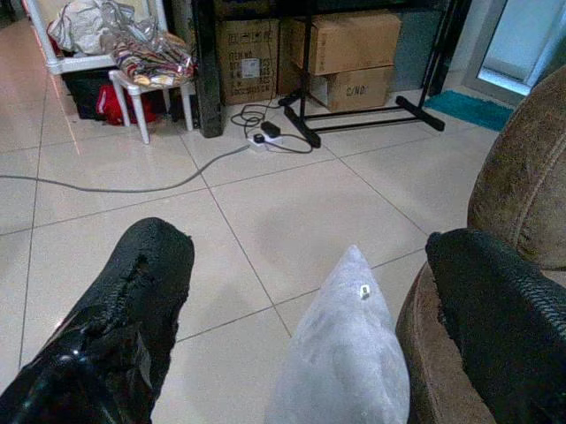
- need distance the spot at pixel (403, 313) to the spot at pixel (430, 405)
A: 156 mm B: 89 mm
- A
- Which lies at the greater depth: the spot at pixel (129, 64) or the spot at pixel (403, 313)?
A: the spot at pixel (403, 313) B: the spot at pixel (129, 64)
- B
- what is distance between the spot at pixel (213, 408) and the spot at pixel (174, 182)
A: 821 mm B: 501 mm
- A
- The spot at pixel (105, 44) farther than the spot at pixel (375, 286) by?
A: 1042 mm B: 2857 mm C: 1726 mm D: 630 mm
- A
- depth of the spot at pixel (213, 408) relative to the spot at pixel (430, 405), how much more
A: 158 mm B: 327 mm
- B
